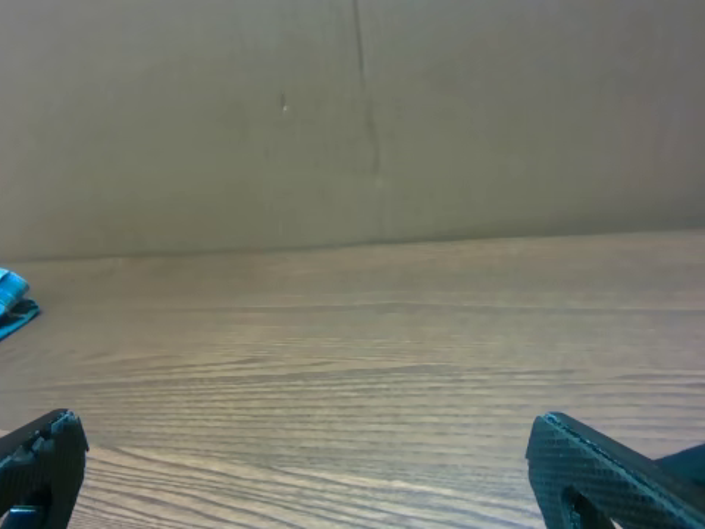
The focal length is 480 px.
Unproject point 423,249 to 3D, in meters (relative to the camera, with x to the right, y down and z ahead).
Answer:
(0.088, -0.019, 0.612)

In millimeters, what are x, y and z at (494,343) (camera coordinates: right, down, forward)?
(121, 68, 424)

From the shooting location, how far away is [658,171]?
0.543 m

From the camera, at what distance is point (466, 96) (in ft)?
1.755

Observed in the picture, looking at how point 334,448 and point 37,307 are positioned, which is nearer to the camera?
point 334,448

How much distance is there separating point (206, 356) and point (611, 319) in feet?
1.219

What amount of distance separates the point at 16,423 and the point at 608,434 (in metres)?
0.479

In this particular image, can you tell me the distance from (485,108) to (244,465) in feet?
1.433

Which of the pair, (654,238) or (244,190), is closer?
(654,238)

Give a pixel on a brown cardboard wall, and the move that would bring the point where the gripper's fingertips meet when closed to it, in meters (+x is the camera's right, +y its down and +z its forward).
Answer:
(353, 119), offset (0.009, -0.206, 0.474)

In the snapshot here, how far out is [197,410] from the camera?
1.285ft

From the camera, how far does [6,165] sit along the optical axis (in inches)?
28.01

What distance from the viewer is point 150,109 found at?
0.606 metres

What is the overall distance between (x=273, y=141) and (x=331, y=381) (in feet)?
1.085

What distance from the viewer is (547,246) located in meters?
0.571

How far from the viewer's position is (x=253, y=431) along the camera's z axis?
0.363 m

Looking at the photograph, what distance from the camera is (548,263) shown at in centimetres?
53.5

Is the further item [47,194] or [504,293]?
[47,194]
